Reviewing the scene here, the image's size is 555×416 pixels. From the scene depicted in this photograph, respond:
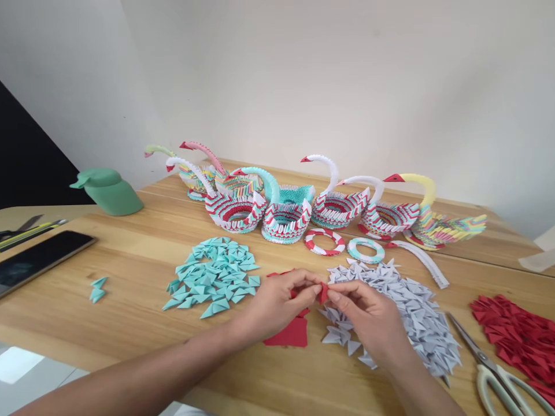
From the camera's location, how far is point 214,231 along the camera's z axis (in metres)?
0.44

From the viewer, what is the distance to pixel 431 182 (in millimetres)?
376

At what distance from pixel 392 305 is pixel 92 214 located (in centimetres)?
66.8

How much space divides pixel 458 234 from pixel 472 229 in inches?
1.92

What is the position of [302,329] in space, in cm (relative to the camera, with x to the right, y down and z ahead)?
(3.9, 24.4, 27.5)

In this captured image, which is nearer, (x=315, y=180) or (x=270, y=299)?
(x=270, y=299)

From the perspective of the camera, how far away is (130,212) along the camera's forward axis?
46.5 cm

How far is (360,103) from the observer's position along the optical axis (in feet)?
1.77

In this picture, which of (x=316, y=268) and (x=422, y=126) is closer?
(x=316, y=268)

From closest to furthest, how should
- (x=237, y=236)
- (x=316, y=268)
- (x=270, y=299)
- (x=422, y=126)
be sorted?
1. (x=270, y=299)
2. (x=316, y=268)
3. (x=237, y=236)
4. (x=422, y=126)

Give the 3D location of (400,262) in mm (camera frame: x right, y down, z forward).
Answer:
(292, 170, 414)

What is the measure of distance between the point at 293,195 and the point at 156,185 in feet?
1.45

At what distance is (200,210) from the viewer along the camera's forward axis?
514mm

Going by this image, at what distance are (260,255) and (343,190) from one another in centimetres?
43.5

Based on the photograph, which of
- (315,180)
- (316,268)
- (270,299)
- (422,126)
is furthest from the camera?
(315,180)

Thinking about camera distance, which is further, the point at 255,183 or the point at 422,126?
the point at 422,126

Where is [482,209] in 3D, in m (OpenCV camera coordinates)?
(0.787, 0.009, 0.651)

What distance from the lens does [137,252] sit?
1.262ft

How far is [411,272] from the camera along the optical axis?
393 millimetres

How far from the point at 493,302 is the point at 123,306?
664 millimetres

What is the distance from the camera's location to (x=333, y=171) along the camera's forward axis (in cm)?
37.9

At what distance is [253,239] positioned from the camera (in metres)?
0.43

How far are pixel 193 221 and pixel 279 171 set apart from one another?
416mm
